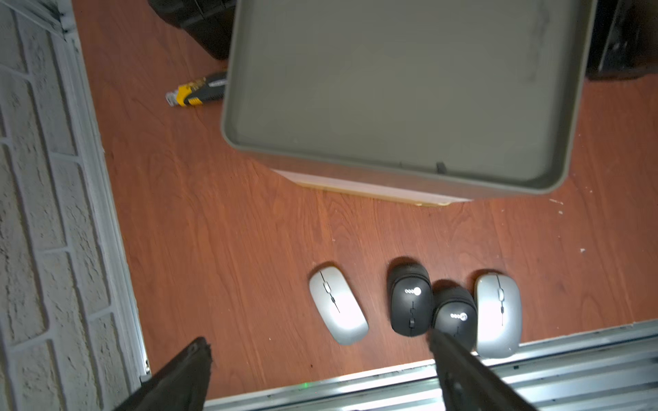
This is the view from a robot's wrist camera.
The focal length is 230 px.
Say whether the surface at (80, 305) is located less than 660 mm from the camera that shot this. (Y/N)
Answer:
Y
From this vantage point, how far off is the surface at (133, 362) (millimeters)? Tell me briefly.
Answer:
Approximately 420 mm.
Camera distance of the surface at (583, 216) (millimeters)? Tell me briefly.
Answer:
Depth: 319 mm.
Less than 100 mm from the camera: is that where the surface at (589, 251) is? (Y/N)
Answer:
N
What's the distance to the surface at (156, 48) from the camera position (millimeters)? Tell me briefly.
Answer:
About 389 mm.
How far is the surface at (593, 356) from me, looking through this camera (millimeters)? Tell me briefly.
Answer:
Roughly 321 mm.
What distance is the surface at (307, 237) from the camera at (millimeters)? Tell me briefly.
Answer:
Its depth is about 360 mm.
